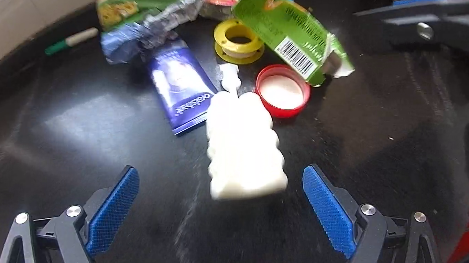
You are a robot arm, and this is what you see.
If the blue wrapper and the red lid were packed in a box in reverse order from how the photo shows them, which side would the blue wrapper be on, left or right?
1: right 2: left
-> 1: right
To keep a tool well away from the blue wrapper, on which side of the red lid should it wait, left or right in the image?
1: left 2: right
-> 2: right
